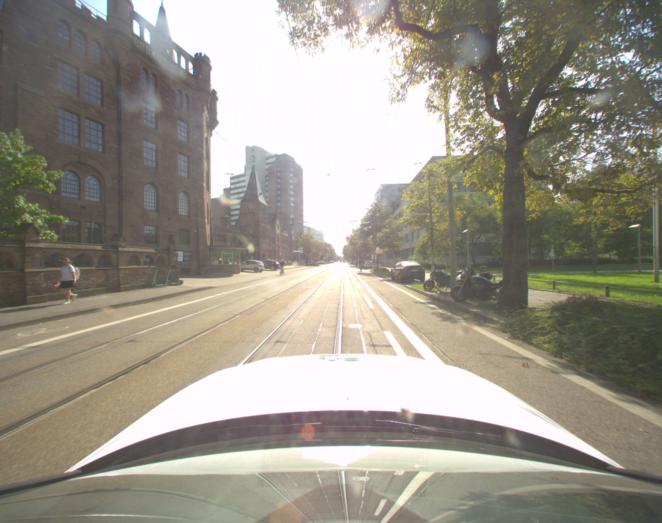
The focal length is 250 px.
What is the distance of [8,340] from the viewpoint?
5.21 metres

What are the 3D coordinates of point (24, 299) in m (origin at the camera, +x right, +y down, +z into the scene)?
(-10.75, 1.34, 8.57)

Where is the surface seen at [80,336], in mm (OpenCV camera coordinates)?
(-5396, 1602, 5242)

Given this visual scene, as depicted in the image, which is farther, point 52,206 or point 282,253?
point 282,253

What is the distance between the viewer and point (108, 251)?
11766 mm

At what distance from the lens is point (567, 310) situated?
184 inches

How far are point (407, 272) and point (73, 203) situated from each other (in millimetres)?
24556

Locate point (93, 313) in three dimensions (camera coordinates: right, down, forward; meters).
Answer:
(-7.90, 1.73, 8.07)

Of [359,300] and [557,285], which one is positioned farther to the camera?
[557,285]

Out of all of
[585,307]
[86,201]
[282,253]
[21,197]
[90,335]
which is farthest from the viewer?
[282,253]

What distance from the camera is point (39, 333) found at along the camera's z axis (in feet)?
18.4

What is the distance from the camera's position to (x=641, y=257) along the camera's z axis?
32612 millimetres

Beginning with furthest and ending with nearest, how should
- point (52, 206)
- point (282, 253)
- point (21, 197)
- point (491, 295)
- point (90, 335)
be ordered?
point (282, 253) > point (52, 206) > point (21, 197) > point (491, 295) > point (90, 335)

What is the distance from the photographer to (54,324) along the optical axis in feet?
21.6

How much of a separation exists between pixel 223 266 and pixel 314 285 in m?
17.2

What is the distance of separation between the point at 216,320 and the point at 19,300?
7.84m

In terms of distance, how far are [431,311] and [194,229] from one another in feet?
85.1

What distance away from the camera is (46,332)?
5.67m

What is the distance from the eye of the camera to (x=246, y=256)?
40.8 metres

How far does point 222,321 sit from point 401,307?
5390 mm

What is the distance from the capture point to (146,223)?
2186 centimetres

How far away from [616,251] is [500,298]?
40670 mm
